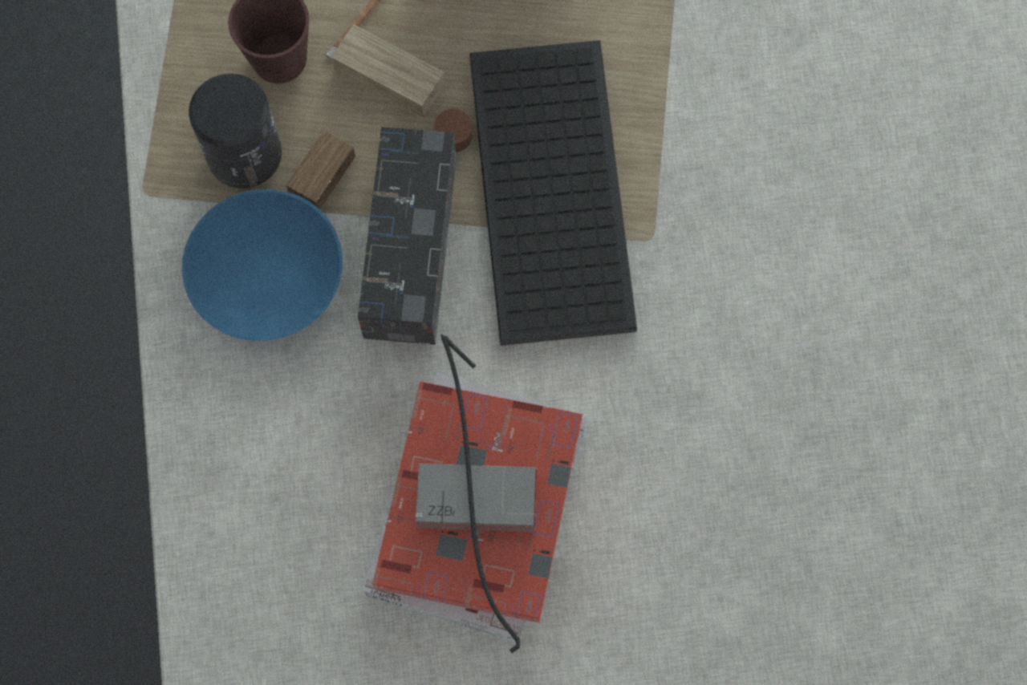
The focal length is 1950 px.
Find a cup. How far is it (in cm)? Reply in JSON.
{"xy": [271, 36], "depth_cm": 193.8}
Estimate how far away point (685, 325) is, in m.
1.85
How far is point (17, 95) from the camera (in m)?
2.81
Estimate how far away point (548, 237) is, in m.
1.86
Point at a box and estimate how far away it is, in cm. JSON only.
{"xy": [492, 497], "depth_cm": 172.5}
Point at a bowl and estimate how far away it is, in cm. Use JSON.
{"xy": [261, 265], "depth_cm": 186.7}
